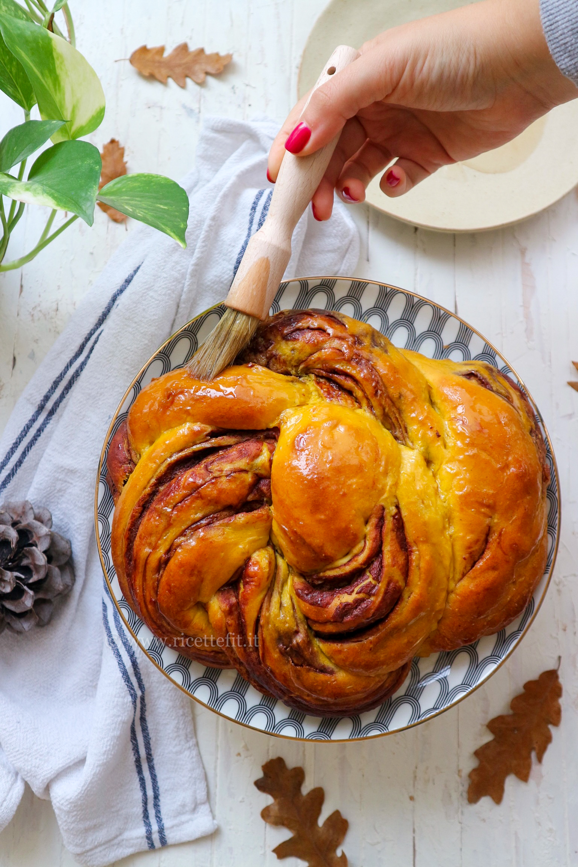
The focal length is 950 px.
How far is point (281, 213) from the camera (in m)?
0.531
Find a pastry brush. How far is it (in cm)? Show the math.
Position in the image: (268, 248)
Opposite edges: (208, 381), (353, 50)
Apparent size = sqrt((353 - 208)^2 + (381 - 50)^2) = 361 px
True size ≈ 20.3 cm
Distance = focal length * true size / apparent size = 950 * 20.3 / 361 = 53.4 cm
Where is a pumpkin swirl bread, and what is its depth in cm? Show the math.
Position in the image: (329, 511)
Opposite edges: (114, 525), (544, 494)
Apparent size = sqrt((544 - 114)^2 + (525 - 494)^2) = 431 px
True size ≈ 23.2 cm
Distance = focal length * true size / apparent size = 950 * 23.2 / 431 = 51.1 cm
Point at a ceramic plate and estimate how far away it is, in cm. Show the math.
Position in the image: (427, 673)
Opposite edges: (323, 739), (347, 281)
Apparent size = sqrt((347 - 323)^2 + (739 - 281)^2) = 459 px
True size ≈ 27.9 cm
Distance = focal length * true size / apparent size = 950 * 27.9 / 459 = 57.7 cm
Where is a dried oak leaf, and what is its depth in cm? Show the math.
Position in the image: (516, 738)
Opposite edges: (475, 802), (556, 672)
Apparent size = sqrt((556 - 475)^2 + (802 - 672)^2) = 153 px
True size ≈ 10.1 cm
Distance = focal length * true size / apparent size = 950 * 10.1 / 153 = 62.7 cm
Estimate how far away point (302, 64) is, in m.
0.667
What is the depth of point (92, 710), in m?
0.621
